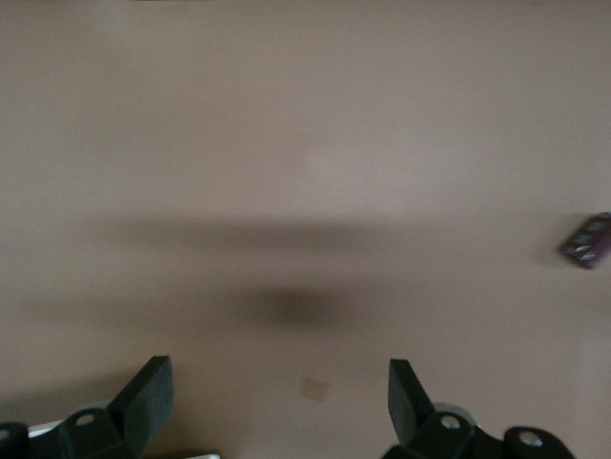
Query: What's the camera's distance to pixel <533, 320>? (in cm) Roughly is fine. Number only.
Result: 37
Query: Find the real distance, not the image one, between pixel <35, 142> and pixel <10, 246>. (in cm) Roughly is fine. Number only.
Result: 12
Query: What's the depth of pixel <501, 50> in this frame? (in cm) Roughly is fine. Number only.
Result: 35
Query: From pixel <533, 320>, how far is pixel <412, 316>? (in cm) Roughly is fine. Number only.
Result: 12
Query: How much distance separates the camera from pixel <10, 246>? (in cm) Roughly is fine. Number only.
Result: 42
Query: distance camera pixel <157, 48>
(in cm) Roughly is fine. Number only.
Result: 39
